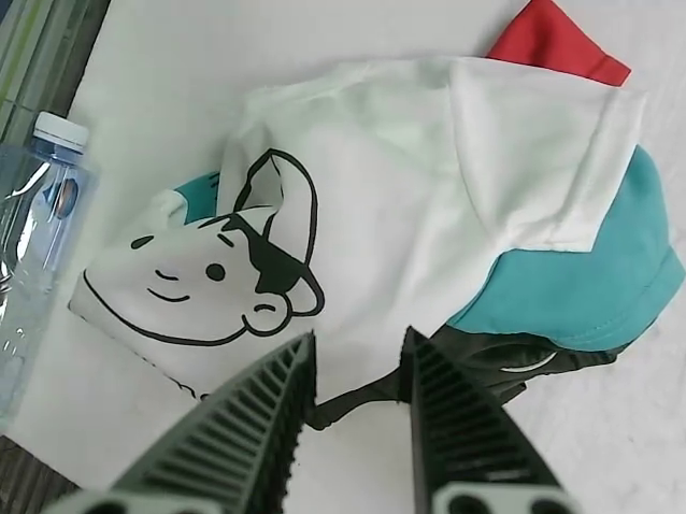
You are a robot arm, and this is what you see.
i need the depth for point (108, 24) 37.8 cm
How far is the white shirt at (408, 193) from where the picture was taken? 22.2 cm
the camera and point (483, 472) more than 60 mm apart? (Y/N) Y
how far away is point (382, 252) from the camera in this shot 21.5 cm
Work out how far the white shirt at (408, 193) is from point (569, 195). 7.0 cm
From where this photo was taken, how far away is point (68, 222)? 35.9 cm
